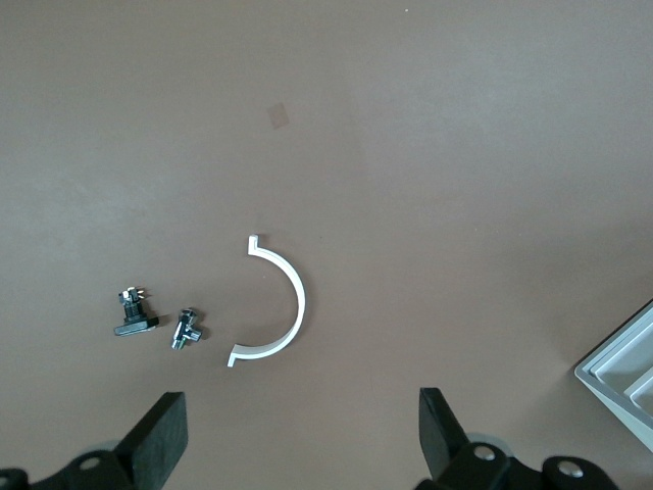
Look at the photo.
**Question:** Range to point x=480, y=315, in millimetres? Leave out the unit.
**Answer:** 572

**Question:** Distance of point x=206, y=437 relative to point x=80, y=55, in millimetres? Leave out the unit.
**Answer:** 577

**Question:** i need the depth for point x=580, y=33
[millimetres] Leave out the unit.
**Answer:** 510

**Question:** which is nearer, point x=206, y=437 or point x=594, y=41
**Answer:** point x=594, y=41

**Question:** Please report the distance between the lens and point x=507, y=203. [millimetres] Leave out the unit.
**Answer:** 546

